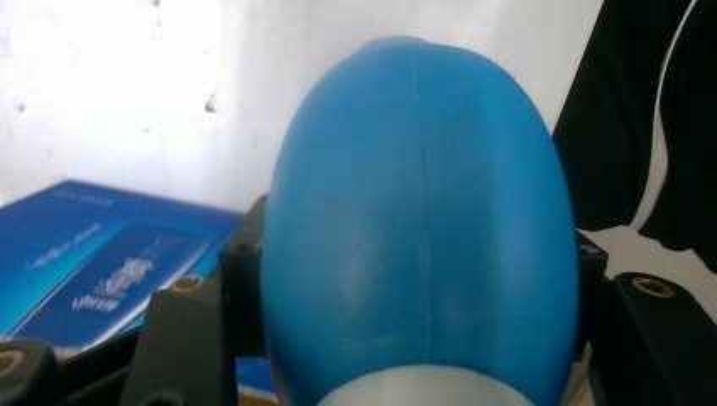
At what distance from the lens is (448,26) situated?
243mm

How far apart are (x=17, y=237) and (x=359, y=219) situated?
0.284 meters

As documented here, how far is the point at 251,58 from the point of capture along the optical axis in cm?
26.1

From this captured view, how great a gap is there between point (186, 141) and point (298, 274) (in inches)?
10.46

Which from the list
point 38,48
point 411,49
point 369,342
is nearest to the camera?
point 369,342

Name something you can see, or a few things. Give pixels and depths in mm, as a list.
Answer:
- bottle (418, 229): 62 mm

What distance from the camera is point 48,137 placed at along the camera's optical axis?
30.0 centimetres

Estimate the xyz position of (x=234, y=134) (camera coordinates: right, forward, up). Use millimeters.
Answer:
(-96, 286, 53)

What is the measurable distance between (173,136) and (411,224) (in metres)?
0.282

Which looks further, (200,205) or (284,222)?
(200,205)

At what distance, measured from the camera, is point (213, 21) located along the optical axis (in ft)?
0.828

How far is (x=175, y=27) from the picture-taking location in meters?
0.256

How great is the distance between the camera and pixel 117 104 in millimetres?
283

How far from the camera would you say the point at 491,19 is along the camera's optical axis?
239 millimetres

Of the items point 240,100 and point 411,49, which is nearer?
point 411,49

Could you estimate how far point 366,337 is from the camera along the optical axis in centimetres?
6.0

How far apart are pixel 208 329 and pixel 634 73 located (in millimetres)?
389

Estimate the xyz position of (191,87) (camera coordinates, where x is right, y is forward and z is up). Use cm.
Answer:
(-12.4, 27.3, 8.6)
